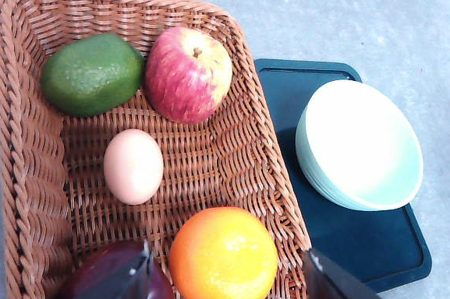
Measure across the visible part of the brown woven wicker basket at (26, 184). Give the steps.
Actual span ≈ 19.8 cm
Edges: (2, 183), (284, 167)
Span in pixels = √((284 − 2)² + (183 − 167)²) = 282 px
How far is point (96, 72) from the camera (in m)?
0.26
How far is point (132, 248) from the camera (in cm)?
22.5
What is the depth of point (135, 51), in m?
0.29
